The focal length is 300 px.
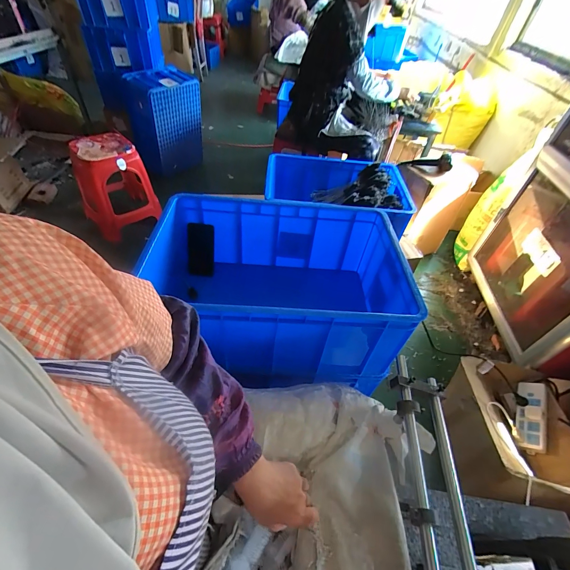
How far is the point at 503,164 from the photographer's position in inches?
84.51

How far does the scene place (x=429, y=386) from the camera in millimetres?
495

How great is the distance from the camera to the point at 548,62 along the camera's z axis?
1.900 m

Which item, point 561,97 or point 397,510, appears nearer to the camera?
point 397,510

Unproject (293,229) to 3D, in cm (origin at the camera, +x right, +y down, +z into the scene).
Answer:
(2.6, -17.3, 94.6)

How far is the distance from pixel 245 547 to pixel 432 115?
183.7cm

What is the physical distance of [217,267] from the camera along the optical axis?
104.3cm

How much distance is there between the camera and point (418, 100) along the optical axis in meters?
1.676

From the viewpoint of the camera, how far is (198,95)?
2.295m

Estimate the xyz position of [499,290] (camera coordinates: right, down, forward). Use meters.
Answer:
(1.271, 0.030, 1.810)

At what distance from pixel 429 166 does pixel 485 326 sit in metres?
0.856

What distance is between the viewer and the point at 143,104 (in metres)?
2.036

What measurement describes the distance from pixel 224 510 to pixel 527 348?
126.1cm

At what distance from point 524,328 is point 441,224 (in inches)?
28.93

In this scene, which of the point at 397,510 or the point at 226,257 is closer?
the point at 397,510

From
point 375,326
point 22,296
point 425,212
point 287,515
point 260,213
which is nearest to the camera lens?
point 22,296

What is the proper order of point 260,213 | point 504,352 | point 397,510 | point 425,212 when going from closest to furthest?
point 397,510 < point 260,213 < point 504,352 < point 425,212

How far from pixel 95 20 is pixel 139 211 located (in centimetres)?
133.6

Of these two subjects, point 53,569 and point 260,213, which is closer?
point 53,569

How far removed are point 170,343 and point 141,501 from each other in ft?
0.666

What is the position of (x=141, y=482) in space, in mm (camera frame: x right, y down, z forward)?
(-83, 114, 176)

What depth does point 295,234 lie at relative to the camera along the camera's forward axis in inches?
37.78

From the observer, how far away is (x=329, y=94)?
1573 millimetres
